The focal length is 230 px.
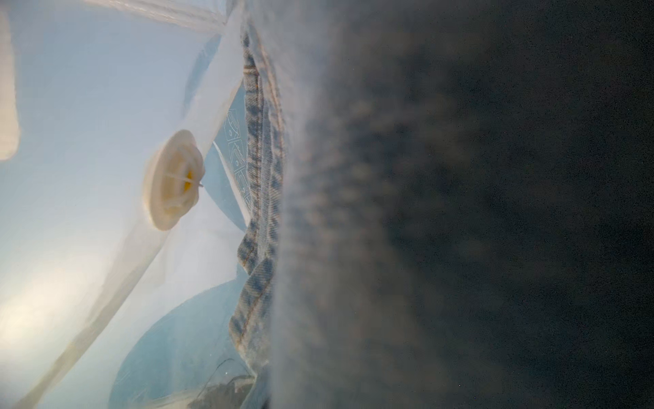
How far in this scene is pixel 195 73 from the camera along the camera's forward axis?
60.8 centimetres

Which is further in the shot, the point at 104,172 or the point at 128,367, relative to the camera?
the point at 128,367

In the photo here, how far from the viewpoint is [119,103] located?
537 mm

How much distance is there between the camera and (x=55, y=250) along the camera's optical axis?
523 millimetres

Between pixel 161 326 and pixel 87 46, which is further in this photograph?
pixel 161 326

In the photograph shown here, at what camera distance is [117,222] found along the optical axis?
56.1 cm

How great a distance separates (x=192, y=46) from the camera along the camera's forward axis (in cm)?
58.6

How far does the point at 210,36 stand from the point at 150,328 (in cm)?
79.1

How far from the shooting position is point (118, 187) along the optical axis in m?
0.557

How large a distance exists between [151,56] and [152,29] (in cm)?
5.4

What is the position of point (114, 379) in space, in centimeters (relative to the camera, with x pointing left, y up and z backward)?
(59.2, -47.7, -64.0)

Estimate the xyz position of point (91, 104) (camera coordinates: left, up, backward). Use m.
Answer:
(0.527, 0.192, -0.512)

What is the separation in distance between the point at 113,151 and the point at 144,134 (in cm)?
7.5

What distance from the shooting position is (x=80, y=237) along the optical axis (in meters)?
0.535

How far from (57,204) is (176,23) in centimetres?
47.5

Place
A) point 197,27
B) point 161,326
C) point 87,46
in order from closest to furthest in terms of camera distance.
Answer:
1. point 87,46
2. point 197,27
3. point 161,326

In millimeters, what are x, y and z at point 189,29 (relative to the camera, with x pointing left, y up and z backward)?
(343, 388, -570)

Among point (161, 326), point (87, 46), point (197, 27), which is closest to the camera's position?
point (87, 46)

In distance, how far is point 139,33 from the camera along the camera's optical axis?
522mm

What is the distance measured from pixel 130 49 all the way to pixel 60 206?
14.48 inches

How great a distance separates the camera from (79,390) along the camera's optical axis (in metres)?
0.607

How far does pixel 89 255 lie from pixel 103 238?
4.6cm
